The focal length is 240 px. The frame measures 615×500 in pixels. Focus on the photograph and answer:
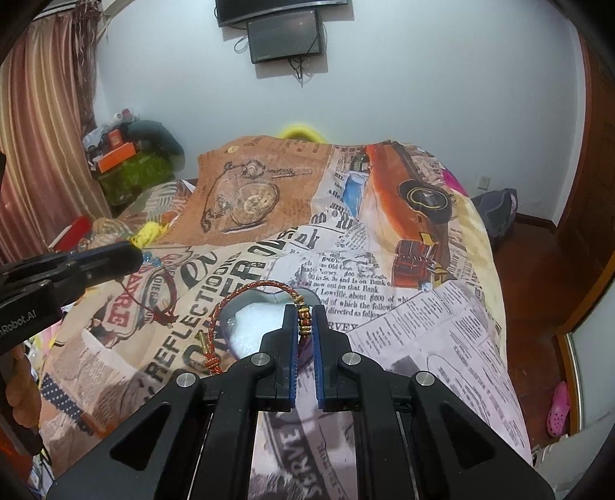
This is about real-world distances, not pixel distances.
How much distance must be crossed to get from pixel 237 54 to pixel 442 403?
1585 millimetres

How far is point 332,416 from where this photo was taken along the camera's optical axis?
15.8 cm

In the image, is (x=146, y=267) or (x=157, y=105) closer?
(x=146, y=267)

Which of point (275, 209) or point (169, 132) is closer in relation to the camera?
point (275, 209)

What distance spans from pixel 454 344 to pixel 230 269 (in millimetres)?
277

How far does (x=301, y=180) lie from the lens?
21.75 inches

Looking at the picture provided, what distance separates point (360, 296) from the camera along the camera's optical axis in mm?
255

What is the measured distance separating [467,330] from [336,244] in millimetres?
248

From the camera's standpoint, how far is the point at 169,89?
1.167 m

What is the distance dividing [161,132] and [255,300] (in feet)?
5.265

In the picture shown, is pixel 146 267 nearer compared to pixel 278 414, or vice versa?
pixel 278 414

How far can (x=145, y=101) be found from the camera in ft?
4.060

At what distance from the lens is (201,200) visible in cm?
60.6

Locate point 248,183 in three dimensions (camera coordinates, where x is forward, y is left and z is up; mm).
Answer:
(587, 132, 183)

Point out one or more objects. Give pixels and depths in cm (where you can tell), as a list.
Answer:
- pink shoe [558,409]
- dish [253,323]: 22.1 cm
- wall screen [284,37]
- beaded bracelet [168,292]

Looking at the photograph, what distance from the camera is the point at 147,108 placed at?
4.171 feet

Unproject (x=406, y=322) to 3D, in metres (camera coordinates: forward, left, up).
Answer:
(0.221, -0.111, -0.071)

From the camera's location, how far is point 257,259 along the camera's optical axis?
0.310 metres
